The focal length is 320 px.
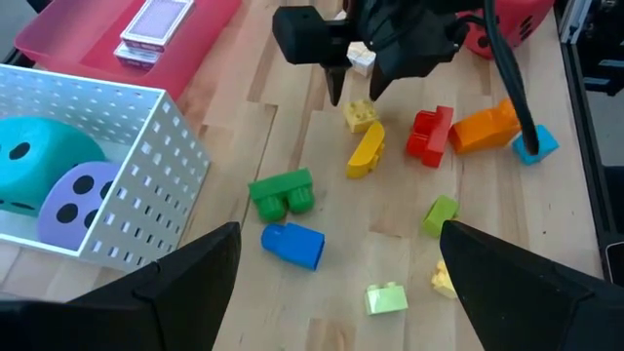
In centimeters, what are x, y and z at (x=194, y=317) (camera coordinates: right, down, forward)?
(-2.9, 3.3, 7.5)

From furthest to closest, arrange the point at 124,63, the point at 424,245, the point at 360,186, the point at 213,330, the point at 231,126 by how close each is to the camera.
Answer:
the point at 124,63
the point at 231,126
the point at 360,186
the point at 424,245
the point at 213,330

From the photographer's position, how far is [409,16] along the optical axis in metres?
0.242

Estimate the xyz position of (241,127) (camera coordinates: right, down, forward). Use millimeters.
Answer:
(-90, -63, 389)

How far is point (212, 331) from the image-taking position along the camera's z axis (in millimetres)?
84

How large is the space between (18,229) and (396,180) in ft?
1.351

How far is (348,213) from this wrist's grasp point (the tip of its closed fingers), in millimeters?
232

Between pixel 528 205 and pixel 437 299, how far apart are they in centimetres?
14.8

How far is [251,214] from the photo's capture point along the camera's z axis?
34.1cm

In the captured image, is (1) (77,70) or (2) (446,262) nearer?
(2) (446,262)

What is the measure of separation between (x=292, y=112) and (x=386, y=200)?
0.523ft

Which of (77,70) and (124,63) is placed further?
(124,63)

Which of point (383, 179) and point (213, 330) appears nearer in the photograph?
point (213, 330)

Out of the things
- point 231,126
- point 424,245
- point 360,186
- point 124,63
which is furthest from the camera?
point 124,63

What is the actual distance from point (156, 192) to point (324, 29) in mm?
202

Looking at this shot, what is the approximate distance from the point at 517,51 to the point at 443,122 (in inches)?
7.77

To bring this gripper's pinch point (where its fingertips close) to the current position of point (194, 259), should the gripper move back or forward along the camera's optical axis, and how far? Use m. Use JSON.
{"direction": "back", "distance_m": 0.034}

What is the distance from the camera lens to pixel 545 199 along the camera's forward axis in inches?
13.35

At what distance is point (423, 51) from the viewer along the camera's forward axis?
0.791ft

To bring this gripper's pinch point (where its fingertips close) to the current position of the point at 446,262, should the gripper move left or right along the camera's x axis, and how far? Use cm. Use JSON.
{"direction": "right", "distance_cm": 3.3}

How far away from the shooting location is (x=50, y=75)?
0.272 meters

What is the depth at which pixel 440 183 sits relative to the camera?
351 mm

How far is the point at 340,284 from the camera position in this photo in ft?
1.012

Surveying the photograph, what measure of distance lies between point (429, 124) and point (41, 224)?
0.379 meters

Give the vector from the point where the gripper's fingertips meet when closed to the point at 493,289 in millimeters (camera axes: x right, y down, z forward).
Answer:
(35, 9, -30)

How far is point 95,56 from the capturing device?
0.449 m

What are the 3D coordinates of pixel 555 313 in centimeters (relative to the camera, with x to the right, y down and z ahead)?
(4.8, 2.7, 6.2)
